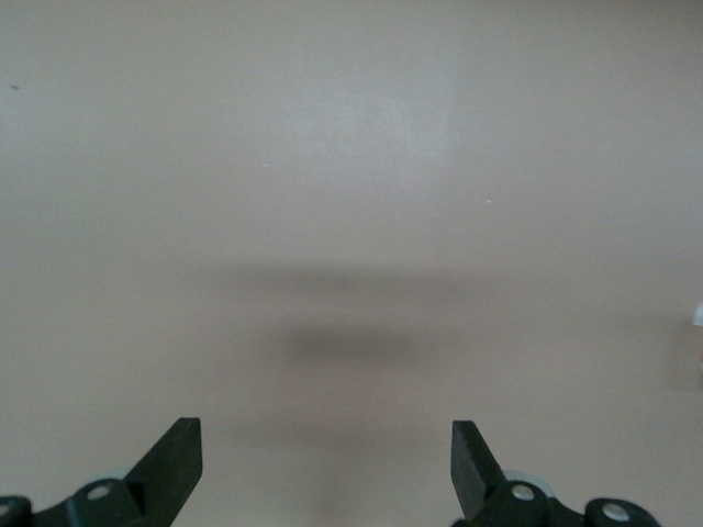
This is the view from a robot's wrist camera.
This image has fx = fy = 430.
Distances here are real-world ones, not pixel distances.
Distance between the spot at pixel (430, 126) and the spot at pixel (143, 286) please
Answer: 415 mm
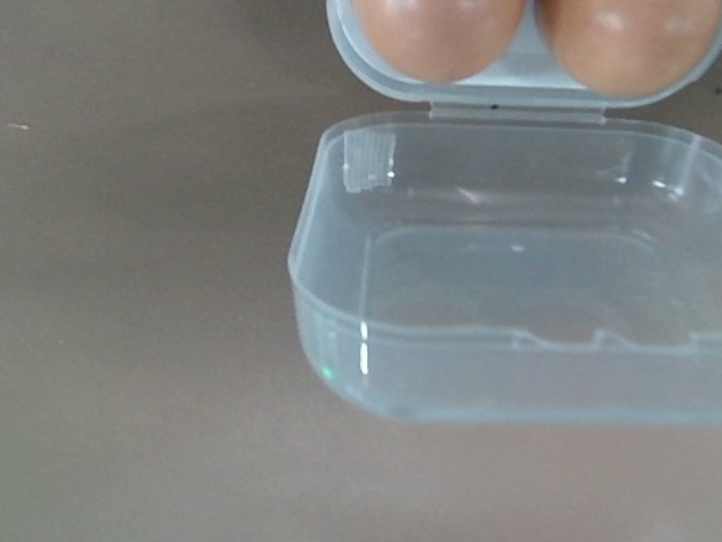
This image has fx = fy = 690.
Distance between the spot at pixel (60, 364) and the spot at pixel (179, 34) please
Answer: 160 mm
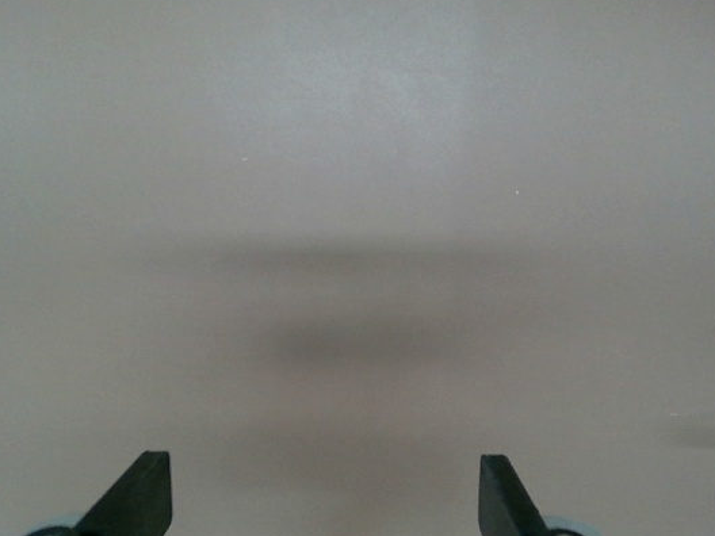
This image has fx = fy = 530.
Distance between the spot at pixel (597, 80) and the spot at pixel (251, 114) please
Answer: 340 mm
